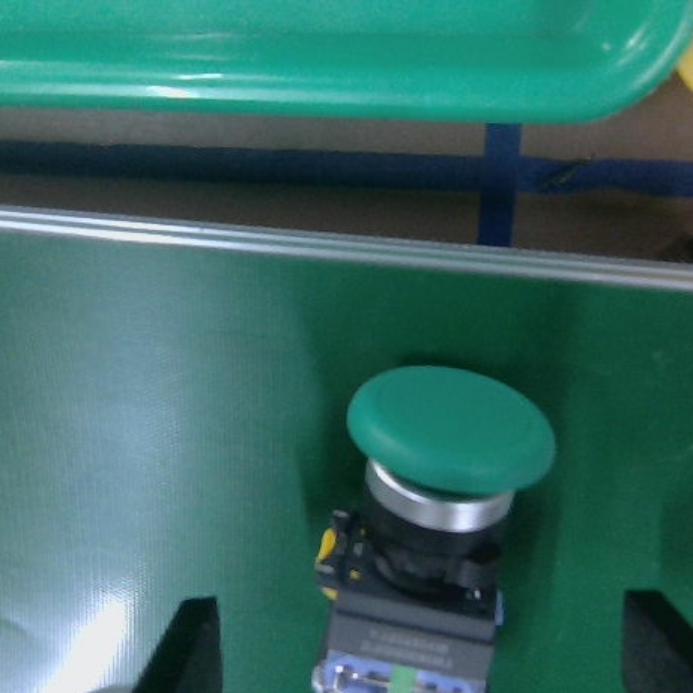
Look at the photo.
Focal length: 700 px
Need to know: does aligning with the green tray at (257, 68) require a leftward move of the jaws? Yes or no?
yes

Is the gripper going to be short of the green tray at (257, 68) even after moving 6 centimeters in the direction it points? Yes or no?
no

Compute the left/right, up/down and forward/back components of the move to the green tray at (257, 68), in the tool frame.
left by 3.8 centimeters, up by 12.7 centimeters, forward by 2.5 centimeters

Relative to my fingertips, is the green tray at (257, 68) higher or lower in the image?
higher

